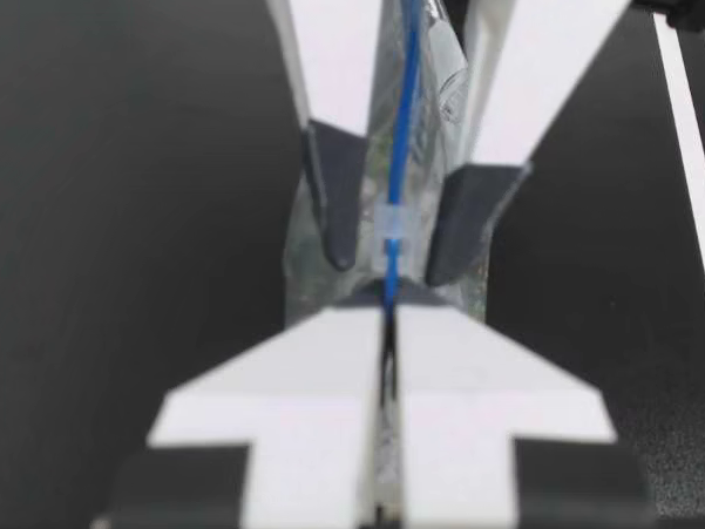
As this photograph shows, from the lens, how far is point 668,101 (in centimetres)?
41.5

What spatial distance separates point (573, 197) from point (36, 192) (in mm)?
266

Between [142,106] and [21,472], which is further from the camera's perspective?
[142,106]

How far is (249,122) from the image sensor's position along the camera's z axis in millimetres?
393

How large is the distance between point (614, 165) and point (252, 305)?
0.202m

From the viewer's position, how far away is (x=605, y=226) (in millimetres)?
368

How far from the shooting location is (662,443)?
1.022 feet

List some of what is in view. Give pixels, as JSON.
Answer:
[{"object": "small white slider", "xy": [391, 225]}, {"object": "strip", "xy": [392, 270]}]

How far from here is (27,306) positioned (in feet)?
1.106

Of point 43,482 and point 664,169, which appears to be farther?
point 664,169

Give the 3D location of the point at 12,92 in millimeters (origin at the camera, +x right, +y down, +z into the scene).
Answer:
(-182, -93, 406)

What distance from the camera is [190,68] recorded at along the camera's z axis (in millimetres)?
414

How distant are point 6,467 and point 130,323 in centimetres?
7.4

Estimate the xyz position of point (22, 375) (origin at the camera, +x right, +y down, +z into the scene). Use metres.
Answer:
(-0.139, 0.047, 0.320)

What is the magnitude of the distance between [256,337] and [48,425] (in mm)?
90

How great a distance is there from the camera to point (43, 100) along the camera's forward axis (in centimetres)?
40.3

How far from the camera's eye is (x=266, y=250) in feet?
1.154

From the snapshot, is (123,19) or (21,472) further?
(123,19)
